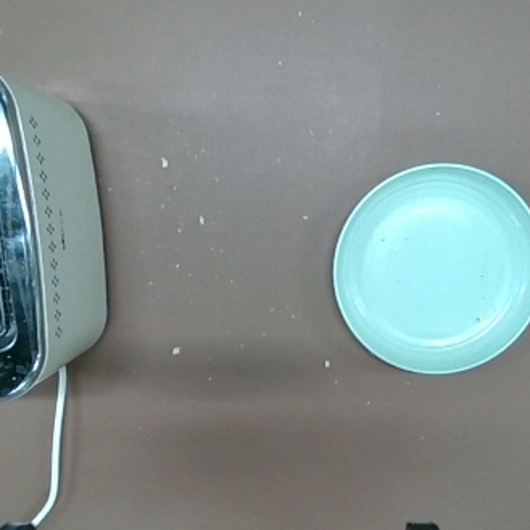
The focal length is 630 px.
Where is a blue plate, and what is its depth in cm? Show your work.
Location: (442, 261)
Edges: (439, 165), (439, 372)
Apparent size = 372 - 165 = 207 px
True size ~ 19.7 cm
Depth = focal length * true size / apparent size = 630 * 19.7 / 207 = 60.0 cm
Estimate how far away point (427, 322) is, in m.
0.604
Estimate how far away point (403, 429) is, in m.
0.627
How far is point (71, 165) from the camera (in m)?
0.527
